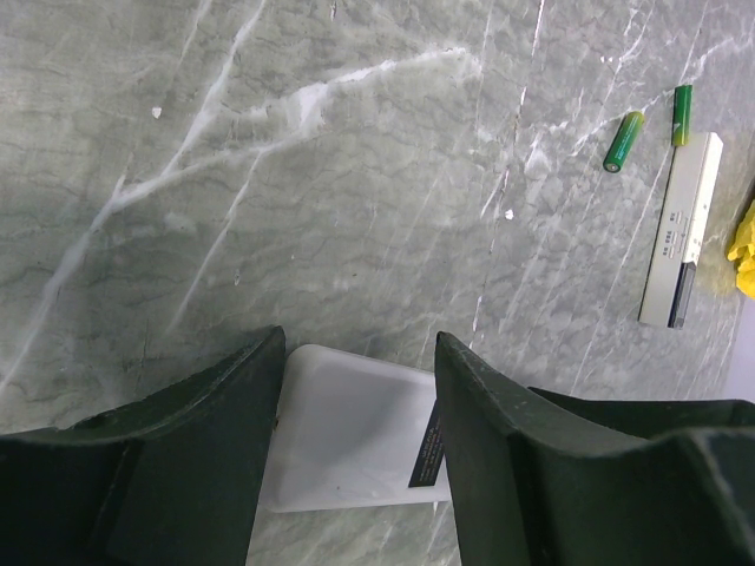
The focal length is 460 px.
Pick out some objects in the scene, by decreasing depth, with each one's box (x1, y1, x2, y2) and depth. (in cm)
1. yellow crumpled object: [727, 202, 755, 298], 52.3 cm
2. white rectangular device: [639, 133, 723, 328], 34.7 cm
3. green battery: [672, 85, 692, 146], 34.5 cm
4. green battery: [603, 111, 644, 173], 28.7 cm
5. white rectangular device: [260, 344, 451, 512], 15.8 cm

